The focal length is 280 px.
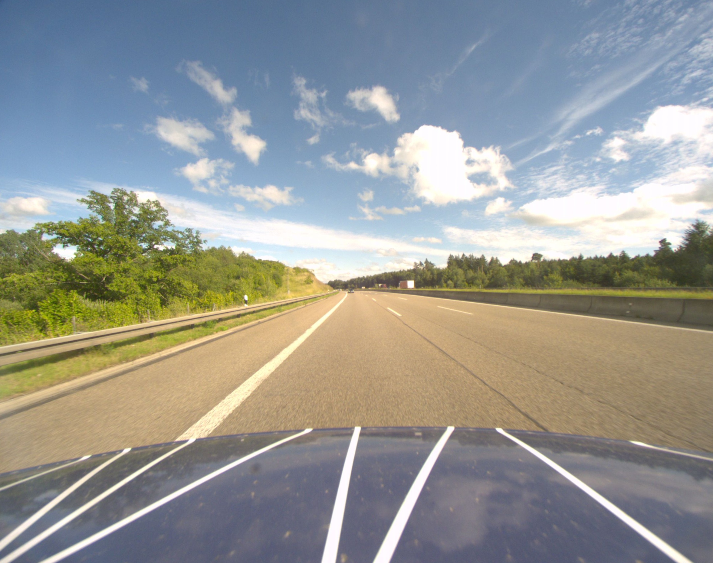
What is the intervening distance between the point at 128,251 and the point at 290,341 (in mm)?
36353

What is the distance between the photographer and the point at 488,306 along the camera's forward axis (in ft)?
63.6

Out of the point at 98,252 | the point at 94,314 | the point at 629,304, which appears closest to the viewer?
the point at 629,304

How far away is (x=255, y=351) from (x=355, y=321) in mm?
6255

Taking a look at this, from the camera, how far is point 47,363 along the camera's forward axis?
493cm

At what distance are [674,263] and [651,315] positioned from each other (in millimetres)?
75473

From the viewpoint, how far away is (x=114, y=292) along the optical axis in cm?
3072

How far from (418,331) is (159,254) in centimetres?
4377

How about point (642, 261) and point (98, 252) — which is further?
point (642, 261)

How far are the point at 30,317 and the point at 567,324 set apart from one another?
24190 mm

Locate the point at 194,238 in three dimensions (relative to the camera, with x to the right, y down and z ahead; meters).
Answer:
(-24.53, -6.45, 42.22)

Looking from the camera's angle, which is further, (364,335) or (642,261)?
(642,261)

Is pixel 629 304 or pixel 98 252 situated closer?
pixel 629 304

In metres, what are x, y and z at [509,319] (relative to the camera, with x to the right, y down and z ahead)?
(6.72, 1.69, 11.98)

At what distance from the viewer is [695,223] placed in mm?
66738

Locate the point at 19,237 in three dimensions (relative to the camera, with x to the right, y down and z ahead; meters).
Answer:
(-72.99, -9.34, 60.52)

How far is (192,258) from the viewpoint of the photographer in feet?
125

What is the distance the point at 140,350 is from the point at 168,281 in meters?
44.2

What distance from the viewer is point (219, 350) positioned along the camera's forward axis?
7.83 metres

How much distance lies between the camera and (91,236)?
2975 centimetres

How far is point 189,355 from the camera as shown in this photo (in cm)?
734

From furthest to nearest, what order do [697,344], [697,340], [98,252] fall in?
[98,252] > [697,340] > [697,344]

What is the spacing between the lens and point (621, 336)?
7.89 metres
